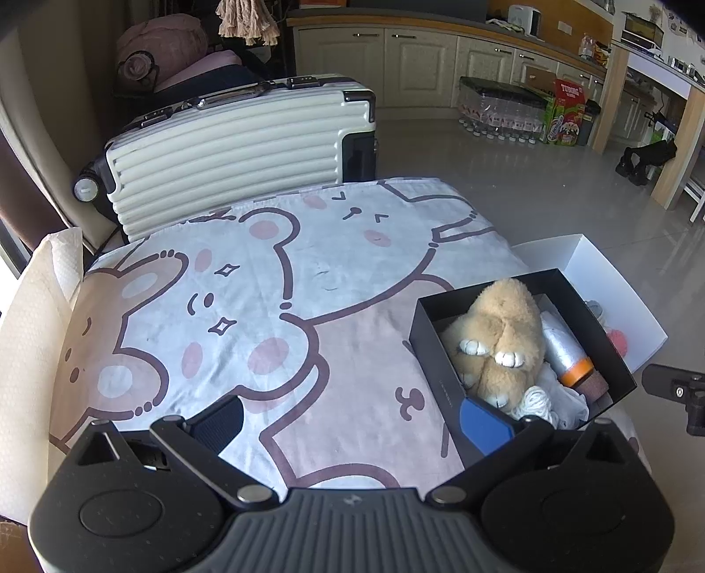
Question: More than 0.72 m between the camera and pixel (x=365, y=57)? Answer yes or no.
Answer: Yes

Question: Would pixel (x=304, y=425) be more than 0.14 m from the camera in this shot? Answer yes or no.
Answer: Yes

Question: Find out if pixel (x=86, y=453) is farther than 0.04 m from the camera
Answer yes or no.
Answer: Yes

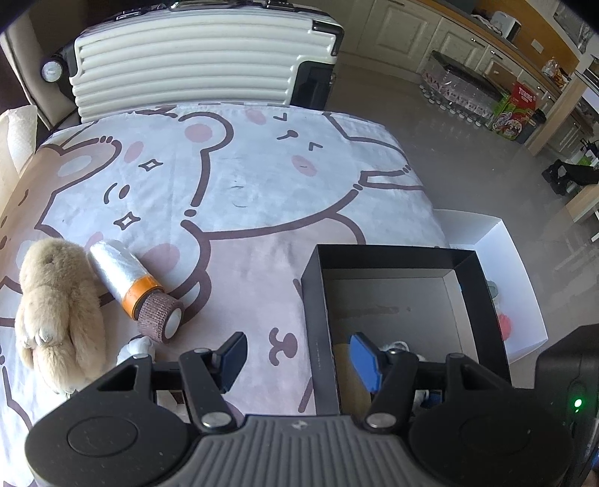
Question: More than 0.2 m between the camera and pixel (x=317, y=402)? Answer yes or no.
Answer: Yes

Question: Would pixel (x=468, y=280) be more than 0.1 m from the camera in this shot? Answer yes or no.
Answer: Yes

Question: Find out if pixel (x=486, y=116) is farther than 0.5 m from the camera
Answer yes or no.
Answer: Yes

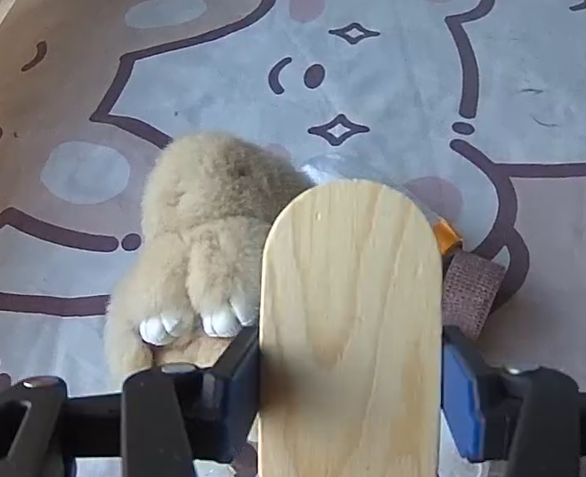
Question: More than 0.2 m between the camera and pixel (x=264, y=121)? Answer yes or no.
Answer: Yes

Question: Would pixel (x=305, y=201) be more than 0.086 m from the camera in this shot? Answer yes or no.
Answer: Yes

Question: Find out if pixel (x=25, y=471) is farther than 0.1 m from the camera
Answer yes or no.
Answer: No

